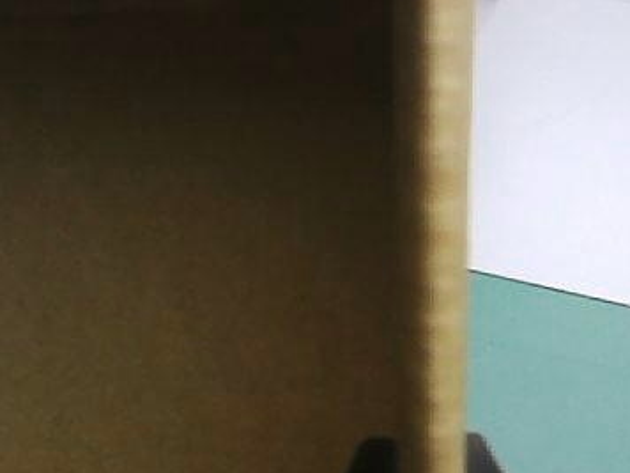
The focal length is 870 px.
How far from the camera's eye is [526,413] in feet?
1.648

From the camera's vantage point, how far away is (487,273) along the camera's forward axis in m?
0.577

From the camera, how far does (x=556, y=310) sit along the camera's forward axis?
554 mm

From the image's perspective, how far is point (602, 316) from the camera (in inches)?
21.69

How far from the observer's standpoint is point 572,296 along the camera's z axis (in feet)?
1.847
